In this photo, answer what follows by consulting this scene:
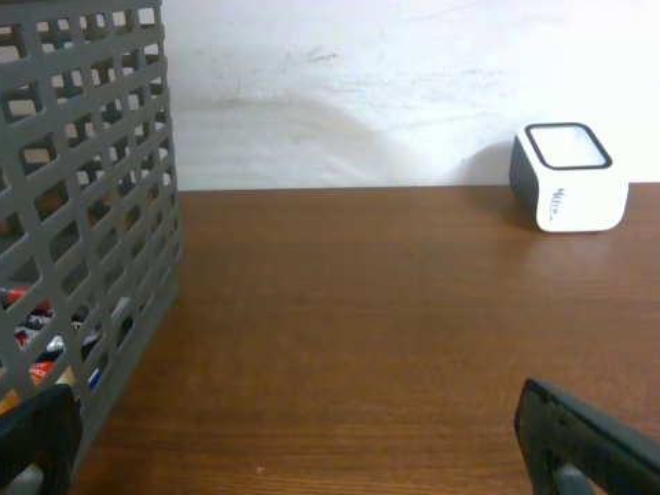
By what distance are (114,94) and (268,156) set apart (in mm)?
371

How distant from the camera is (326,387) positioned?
1.052ft

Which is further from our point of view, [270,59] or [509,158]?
[509,158]

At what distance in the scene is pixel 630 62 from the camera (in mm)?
537

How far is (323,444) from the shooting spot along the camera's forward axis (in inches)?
11.01

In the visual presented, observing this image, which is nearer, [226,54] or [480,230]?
[480,230]

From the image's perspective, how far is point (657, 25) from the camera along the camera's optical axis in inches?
20.33

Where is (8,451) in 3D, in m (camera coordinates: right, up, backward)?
(-0.053, -0.034, -0.069)

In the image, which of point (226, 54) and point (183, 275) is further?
point (226, 54)

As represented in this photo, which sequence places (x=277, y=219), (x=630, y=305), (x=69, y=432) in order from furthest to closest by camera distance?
(x=277, y=219) → (x=630, y=305) → (x=69, y=432)

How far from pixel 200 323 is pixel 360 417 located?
0.166 m

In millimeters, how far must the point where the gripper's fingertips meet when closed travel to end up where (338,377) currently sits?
242

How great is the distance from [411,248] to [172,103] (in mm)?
375

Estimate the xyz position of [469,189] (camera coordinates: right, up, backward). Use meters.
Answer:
(0.185, 0.078, -0.611)

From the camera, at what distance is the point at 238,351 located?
0.352 m

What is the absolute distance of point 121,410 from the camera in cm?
30.3

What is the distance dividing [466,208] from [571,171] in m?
0.121

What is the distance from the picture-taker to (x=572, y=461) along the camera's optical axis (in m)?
0.079

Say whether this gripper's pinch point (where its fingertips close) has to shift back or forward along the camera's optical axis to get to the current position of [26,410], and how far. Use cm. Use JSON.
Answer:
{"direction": "back", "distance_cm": 2.0}

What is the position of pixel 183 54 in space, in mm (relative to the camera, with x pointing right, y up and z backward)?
(-189, 249, -561)

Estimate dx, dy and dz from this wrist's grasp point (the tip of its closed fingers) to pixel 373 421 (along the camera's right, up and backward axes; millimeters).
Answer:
(35, -80, -200)

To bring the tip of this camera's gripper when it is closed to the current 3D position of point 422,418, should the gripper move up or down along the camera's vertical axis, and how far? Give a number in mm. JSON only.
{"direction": "down", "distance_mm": 79}

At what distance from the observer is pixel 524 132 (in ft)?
1.747

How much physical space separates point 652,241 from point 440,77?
293 mm

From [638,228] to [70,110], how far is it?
1.806ft

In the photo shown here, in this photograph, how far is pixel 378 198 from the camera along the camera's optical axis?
1.950 ft

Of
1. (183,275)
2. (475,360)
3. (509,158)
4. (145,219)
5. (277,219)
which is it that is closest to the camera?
(145,219)
